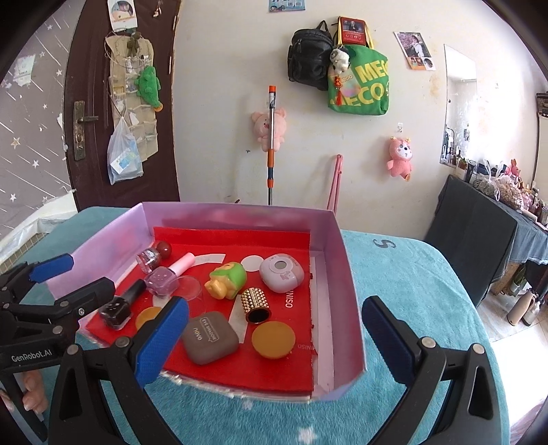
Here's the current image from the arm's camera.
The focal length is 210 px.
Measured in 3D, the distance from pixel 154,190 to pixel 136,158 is 35.9 cm.
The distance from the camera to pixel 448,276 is 24.8 cm.
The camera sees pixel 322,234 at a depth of 28.9 cm.
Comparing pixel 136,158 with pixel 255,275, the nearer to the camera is pixel 255,275.
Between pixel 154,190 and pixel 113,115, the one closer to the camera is pixel 113,115.
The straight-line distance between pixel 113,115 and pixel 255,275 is 101.3 cm.
